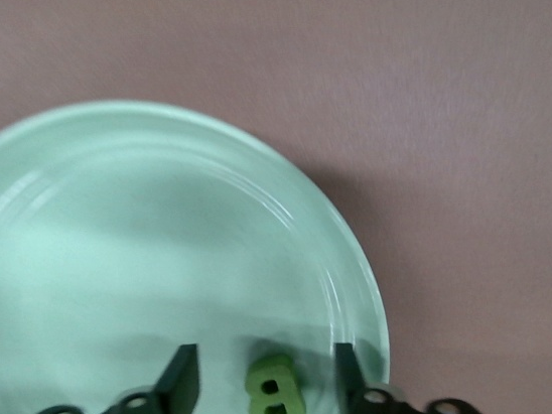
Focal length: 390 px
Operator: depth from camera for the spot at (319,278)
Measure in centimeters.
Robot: 16.0
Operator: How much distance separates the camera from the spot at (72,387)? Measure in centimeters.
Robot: 18.0
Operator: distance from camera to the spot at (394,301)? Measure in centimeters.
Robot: 16.3
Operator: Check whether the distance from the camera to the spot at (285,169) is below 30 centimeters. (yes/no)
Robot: Yes.
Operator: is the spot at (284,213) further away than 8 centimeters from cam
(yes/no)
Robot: Yes.
